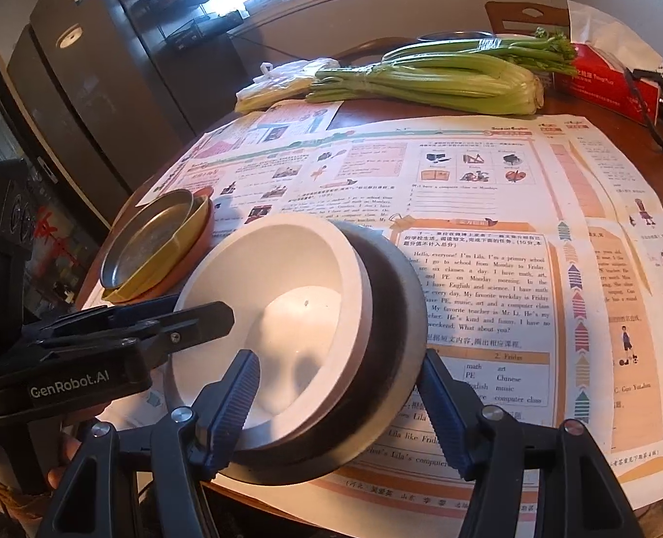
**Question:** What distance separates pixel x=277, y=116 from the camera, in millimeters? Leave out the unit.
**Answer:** 486

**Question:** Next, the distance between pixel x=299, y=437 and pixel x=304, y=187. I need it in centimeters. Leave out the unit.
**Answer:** 24.3

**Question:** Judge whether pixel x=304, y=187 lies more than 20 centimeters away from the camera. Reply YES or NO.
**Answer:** YES.

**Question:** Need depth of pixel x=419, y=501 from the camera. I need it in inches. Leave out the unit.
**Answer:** 4.0

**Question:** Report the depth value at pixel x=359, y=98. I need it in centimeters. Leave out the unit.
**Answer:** 43.4

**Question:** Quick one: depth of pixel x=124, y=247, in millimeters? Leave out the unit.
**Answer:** 301

